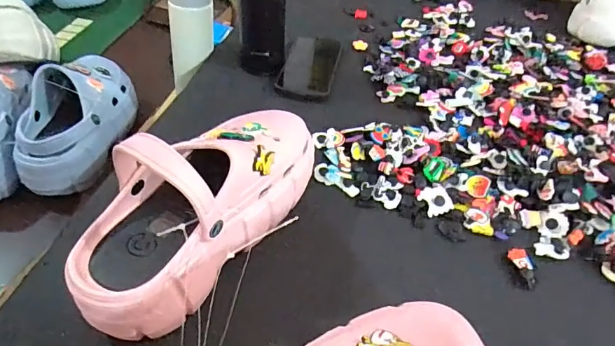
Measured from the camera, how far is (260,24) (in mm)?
616

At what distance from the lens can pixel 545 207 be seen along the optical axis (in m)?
0.464

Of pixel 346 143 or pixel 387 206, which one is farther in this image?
pixel 346 143

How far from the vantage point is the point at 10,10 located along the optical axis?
2.064ft

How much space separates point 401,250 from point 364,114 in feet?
0.732

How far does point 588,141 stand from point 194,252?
48.6 cm

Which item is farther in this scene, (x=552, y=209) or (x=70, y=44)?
(x=70, y=44)

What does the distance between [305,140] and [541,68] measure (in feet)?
1.380

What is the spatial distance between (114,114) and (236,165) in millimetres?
376

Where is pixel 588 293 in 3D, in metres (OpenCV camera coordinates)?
(0.258, 0.110, 0.406)

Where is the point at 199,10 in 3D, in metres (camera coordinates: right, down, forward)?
(-0.158, -0.237, 0.645)

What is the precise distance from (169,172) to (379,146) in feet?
0.927

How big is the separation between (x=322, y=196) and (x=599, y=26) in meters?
0.564

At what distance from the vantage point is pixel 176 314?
34.6 cm

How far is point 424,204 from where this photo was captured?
467 mm

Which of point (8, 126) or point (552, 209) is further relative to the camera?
point (8, 126)

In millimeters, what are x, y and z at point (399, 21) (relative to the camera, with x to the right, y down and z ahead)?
(164, -270, 787)

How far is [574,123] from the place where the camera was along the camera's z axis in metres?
0.576

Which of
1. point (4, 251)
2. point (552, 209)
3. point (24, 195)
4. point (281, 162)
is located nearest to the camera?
point (281, 162)

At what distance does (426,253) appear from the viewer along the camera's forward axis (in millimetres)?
434

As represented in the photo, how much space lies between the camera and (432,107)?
59.4 centimetres

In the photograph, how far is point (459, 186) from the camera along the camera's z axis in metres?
0.483

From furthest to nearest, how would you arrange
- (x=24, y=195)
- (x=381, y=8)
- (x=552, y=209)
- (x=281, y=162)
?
(x=381, y=8), (x=24, y=195), (x=552, y=209), (x=281, y=162)
